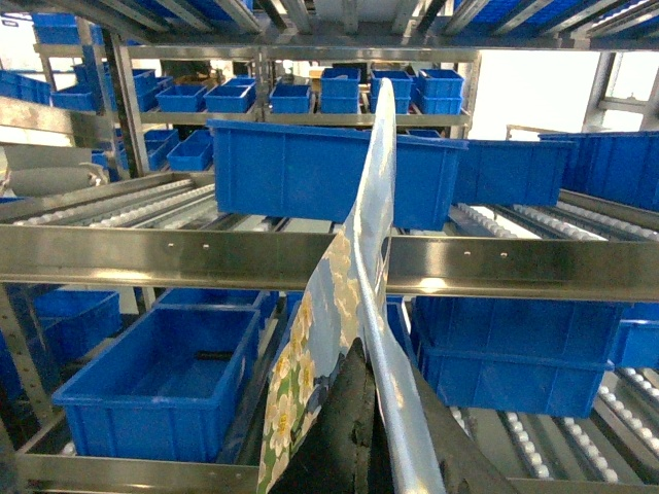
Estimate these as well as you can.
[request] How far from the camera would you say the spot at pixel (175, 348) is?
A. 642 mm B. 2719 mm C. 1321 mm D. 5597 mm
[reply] C. 1321 mm
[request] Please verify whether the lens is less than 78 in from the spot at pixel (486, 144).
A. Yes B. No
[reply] A. Yes
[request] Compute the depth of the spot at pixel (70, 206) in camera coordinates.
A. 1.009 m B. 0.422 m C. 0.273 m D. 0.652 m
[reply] A. 1.009 m
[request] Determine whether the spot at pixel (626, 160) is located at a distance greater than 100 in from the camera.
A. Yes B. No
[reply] B. No
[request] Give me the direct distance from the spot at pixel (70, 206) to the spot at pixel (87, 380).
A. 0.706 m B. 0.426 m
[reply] B. 0.426 m
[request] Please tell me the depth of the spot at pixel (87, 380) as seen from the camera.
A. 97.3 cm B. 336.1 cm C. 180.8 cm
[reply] A. 97.3 cm
